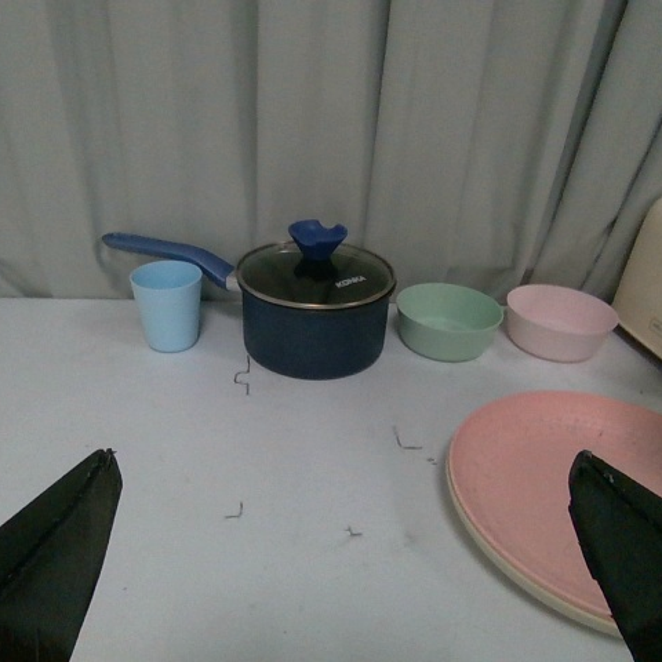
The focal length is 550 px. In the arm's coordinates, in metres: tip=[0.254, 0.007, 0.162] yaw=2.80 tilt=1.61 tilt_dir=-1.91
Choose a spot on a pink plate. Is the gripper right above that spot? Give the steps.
Pink plate: pixel (531, 483)
Going straight down, the gripper lands: below the image
Gap right in the image ≈ 0.199 m
Gap up in the image ≈ 0.251 m
Image right, in the arm's axes = (cos(yaw), sin(yaw)) = (cos(2.80), sin(2.80)) = (-0.942, 0.335)
Image up, in the arm's axes = (-sin(yaw), cos(yaw)) = (-0.335, -0.942)
Move = gap right × image right + gap up × image up = 0.199 × (-0.942, 0.335) + 0.251 × (-0.335, -0.942) = (-0.272, -0.170) m
Goal = tip + move = (0.254, 0.007) + (-0.272, -0.170) = (-0.018, -0.163) m
Length of the move = √((-0.272)² + (-0.170)²) = 0.321 m
Lined up (within 0.02 m)? 0.321 ≥ 0.02, so no
